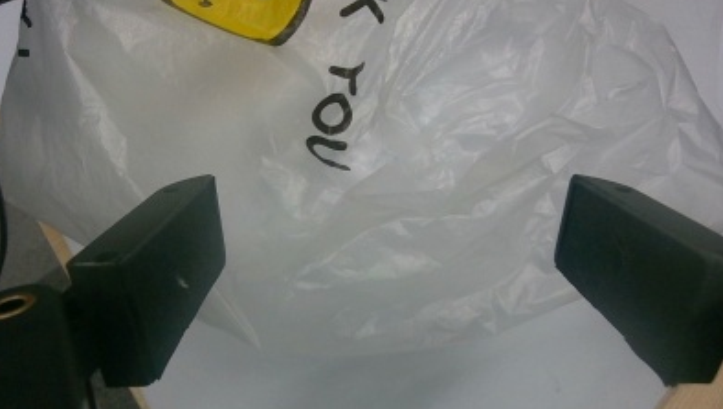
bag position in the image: (433, 171)
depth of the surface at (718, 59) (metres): 0.29
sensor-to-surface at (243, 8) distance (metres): 0.21
